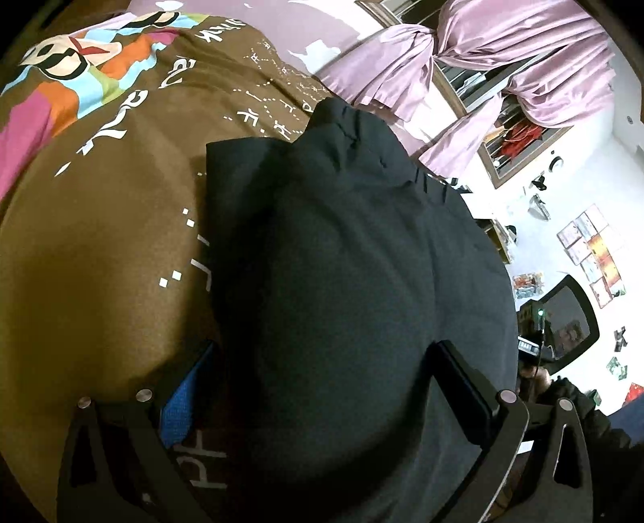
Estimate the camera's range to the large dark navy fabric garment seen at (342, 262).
About 10.2 cm
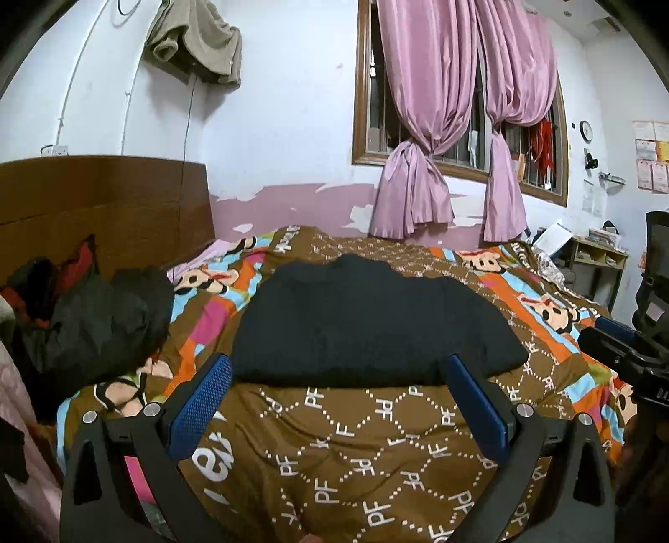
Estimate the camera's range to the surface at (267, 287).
About 45.0 cm
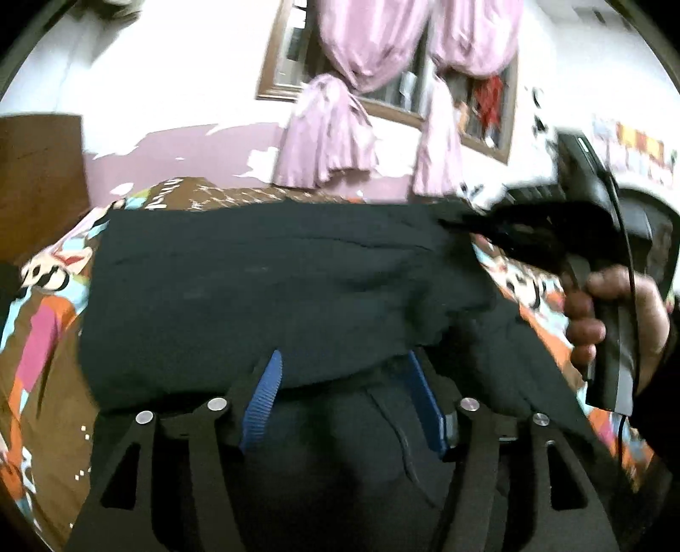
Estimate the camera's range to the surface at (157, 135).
About 79.5 cm
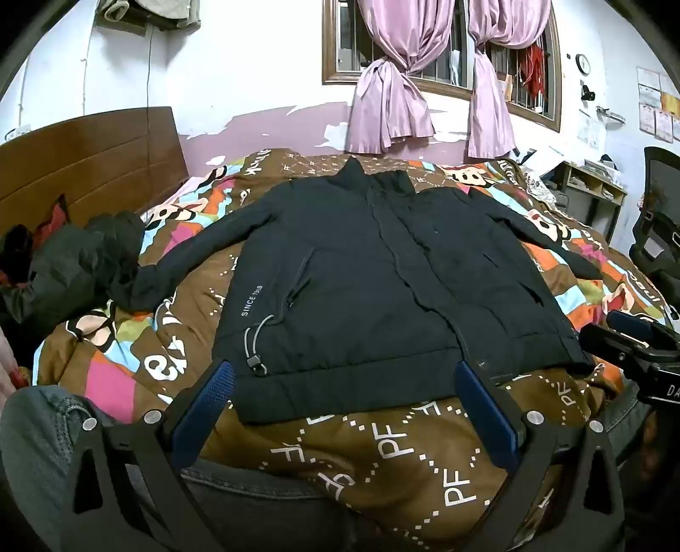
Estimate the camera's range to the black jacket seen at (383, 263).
About 36.2 cm
